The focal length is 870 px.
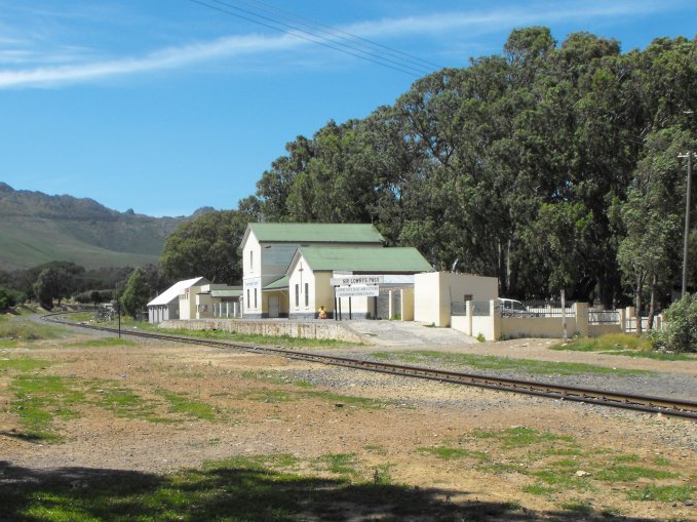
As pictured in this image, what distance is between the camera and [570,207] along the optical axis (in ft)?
173

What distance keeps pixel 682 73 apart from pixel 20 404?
43.6 meters

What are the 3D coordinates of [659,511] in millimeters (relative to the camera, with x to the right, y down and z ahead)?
(2645, 2141, 7622)

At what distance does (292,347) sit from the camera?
39.7 meters

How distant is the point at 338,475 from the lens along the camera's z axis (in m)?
9.19

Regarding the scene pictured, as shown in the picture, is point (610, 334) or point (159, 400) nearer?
point (159, 400)

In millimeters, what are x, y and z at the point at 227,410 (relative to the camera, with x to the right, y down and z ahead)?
(-2128, 2635, 15141)

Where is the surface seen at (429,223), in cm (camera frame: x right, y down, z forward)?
(594, -279, 6512)

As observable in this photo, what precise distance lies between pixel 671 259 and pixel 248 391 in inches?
1242

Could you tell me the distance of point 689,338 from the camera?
31030mm

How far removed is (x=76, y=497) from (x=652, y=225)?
39.3m

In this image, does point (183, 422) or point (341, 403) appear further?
point (341, 403)

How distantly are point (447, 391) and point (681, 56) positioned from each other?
37735 millimetres

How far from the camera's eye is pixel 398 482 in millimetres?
8788

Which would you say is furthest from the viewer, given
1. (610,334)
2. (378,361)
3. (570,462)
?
(610,334)

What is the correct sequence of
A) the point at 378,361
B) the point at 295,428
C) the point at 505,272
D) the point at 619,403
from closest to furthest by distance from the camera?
the point at 295,428 < the point at 619,403 < the point at 378,361 < the point at 505,272

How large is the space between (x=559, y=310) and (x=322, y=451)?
3320 centimetres

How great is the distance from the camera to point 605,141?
5246 cm

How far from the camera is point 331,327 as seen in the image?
45255 millimetres

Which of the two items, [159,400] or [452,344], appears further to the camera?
[452,344]

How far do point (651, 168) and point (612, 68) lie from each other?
10.4 m

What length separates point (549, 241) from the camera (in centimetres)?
5311

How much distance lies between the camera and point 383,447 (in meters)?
11.1
